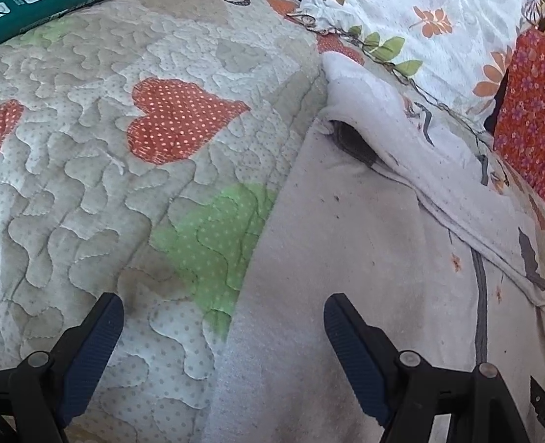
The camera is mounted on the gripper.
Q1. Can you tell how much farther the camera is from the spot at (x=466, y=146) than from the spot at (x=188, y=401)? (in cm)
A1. 25 cm

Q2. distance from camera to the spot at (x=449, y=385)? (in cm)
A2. 6 cm

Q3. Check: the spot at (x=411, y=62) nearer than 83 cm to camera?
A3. yes

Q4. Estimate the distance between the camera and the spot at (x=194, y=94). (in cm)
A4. 21 cm

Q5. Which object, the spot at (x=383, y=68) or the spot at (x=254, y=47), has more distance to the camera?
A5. the spot at (x=383, y=68)

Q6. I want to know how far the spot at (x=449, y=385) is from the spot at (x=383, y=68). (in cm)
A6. 48 cm

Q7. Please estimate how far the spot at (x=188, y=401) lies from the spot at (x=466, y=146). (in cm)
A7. 44 cm

